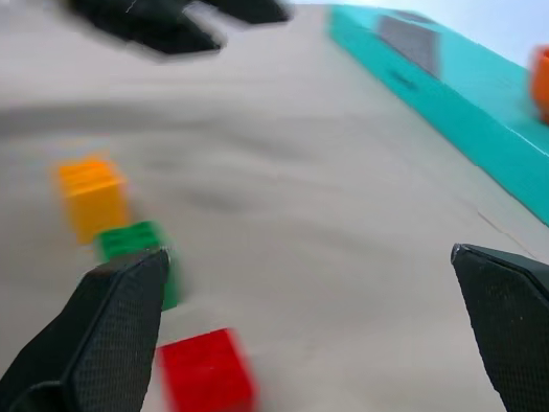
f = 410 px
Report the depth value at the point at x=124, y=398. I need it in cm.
Looks like 7.1 cm.

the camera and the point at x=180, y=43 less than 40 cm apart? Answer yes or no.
Yes.

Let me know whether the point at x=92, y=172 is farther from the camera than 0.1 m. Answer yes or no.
Yes.

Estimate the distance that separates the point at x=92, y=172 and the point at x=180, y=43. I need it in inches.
Roughly 3.2 in.

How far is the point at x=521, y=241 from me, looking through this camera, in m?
0.294 m from the camera.

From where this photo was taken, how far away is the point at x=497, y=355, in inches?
Roughly 3.3 in from the viewpoint.

